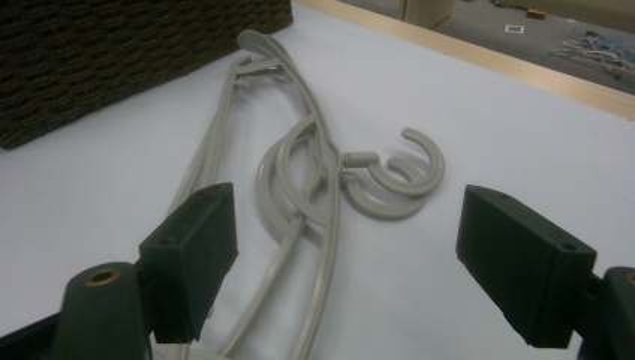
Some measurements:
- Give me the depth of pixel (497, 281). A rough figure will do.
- 3 inches
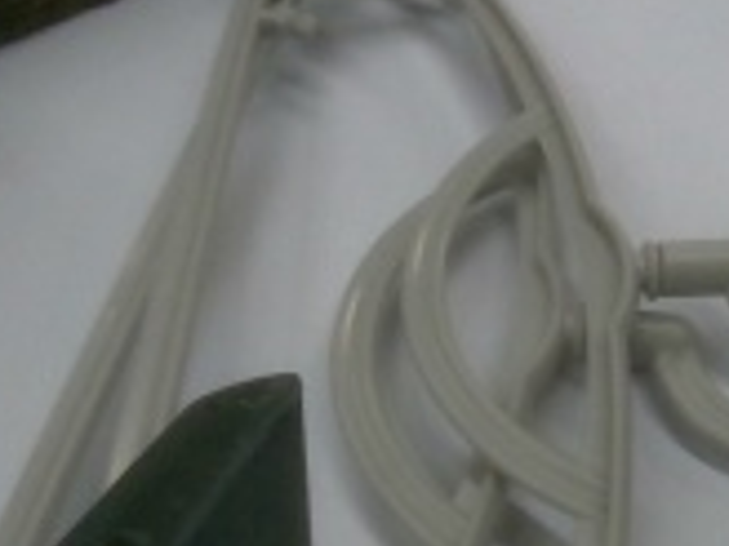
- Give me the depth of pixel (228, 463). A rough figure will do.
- 3 inches
